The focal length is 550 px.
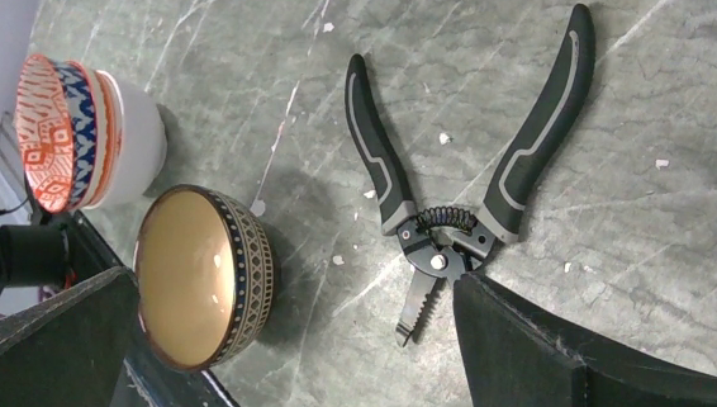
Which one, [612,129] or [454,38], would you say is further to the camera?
[454,38]

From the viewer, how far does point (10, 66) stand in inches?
27.08

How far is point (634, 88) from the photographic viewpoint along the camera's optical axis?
0.23 metres

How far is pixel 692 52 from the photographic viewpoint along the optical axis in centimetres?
21.9

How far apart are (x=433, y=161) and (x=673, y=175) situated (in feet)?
0.35

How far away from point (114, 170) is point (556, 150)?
1.000 ft

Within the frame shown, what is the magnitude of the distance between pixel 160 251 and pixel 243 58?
0.15 meters

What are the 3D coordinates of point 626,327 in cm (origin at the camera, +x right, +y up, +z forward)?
(10.7, -5.0, 22.7)

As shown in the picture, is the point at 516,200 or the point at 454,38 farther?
the point at 454,38

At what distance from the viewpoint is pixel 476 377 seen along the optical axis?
5.12 inches

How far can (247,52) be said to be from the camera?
1.274 feet

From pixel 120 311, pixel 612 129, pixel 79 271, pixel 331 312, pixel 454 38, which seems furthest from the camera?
pixel 79 271

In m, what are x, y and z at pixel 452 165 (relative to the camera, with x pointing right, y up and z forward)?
(0.047, 0.019, 0.280)

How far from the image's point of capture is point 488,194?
25.6 centimetres

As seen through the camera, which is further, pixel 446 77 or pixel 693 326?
pixel 446 77

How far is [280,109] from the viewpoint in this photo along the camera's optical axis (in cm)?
36.4

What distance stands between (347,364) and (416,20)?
0.20 metres

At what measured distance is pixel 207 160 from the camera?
0.41 m

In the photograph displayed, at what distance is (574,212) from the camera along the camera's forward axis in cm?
24.2

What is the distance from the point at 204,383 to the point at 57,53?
444mm

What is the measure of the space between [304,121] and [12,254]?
13.32 inches

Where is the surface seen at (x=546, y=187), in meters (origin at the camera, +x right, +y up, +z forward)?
(0.083, 0.007, 0.251)

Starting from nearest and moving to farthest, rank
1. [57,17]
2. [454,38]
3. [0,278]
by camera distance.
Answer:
[454,38]
[0,278]
[57,17]
